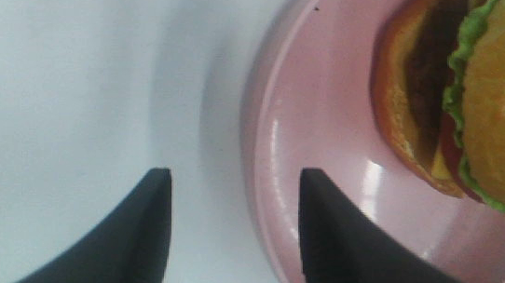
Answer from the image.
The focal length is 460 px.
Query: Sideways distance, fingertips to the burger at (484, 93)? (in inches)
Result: Looks like 4 in right.
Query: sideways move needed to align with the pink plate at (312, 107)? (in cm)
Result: Roughly 4 cm right for the pink plate at (312, 107).
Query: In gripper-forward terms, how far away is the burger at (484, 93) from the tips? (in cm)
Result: 6 cm.
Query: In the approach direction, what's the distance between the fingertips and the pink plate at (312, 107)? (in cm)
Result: It's 11 cm.
